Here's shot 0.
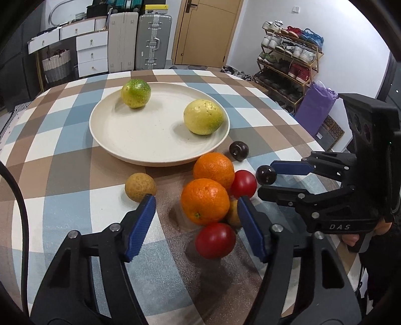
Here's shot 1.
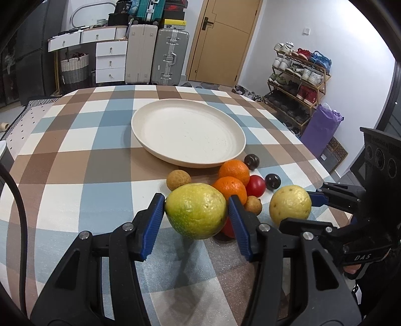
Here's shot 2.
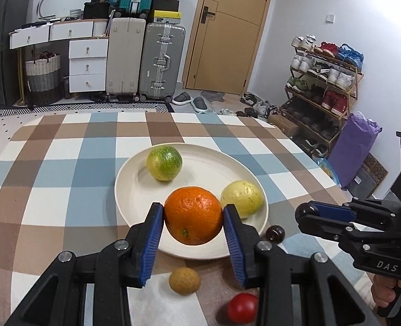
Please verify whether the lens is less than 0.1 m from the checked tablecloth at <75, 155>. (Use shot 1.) no
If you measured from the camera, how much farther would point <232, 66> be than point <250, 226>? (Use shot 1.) By about 2.186 m.
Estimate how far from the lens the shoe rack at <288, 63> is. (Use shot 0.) Its depth is about 1.279 m.
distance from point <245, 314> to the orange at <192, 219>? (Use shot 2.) Around 0.128 m.
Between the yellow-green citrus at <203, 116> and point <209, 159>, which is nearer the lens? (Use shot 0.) point <209, 159>
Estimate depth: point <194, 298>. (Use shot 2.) Depth: 0.173 m.
